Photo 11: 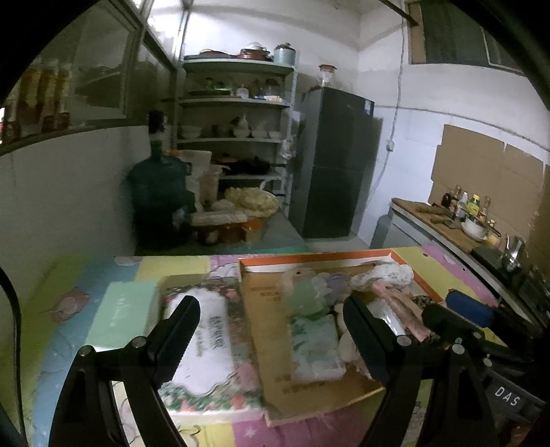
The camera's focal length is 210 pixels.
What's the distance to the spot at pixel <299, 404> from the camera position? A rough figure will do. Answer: 16 centimeters or so.
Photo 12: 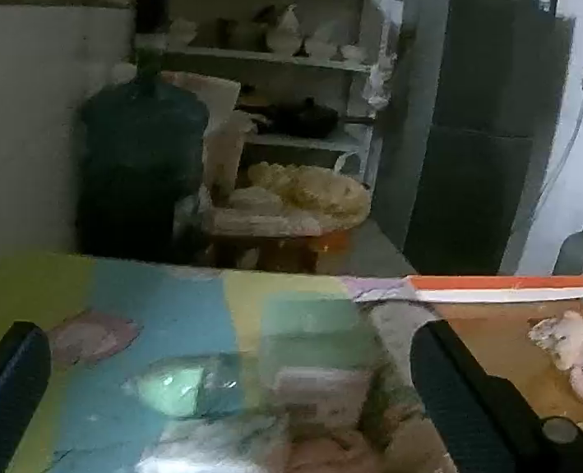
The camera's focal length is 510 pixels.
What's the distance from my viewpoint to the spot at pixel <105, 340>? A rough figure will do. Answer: It's 39 centimeters away.
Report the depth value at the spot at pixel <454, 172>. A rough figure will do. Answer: Roughly 211 centimeters from the viewpoint.
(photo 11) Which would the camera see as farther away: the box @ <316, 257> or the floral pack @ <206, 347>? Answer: The box is more distant.
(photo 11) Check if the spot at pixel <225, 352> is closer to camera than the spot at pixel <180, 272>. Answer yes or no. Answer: yes
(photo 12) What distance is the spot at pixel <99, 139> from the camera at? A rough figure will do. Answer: The camera is 95 centimeters from the spot at pixel <99, 139>.
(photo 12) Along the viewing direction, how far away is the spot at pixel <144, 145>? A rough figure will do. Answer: Close to 97 centimeters.
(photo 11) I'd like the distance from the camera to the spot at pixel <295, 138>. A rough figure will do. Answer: Looks like 201 centimeters.
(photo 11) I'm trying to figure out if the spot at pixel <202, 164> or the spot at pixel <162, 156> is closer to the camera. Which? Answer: The spot at pixel <162, 156>, it seems.
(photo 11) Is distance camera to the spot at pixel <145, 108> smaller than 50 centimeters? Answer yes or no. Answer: no
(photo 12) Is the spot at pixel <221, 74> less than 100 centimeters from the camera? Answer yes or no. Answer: no
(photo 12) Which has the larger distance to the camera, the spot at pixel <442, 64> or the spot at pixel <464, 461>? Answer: It would be the spot at pixel <442, 64>.
